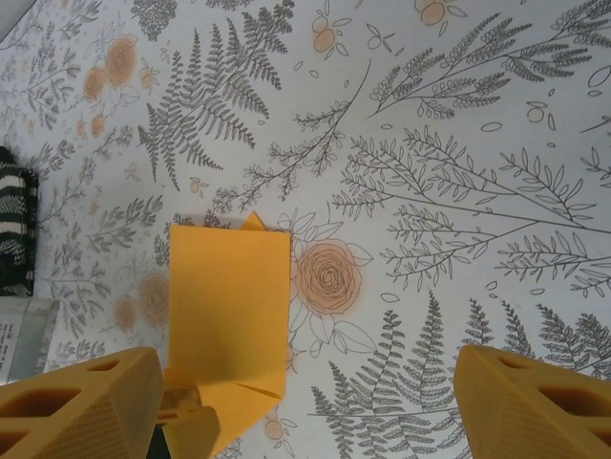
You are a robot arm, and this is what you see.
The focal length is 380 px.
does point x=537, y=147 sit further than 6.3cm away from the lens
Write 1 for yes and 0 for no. 1
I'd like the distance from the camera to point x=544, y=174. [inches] 6in.
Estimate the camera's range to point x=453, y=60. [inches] 7in.
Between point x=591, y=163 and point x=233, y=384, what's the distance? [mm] 220mm.
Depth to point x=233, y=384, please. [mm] 237mm.
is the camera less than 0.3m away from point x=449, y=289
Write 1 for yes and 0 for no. 1
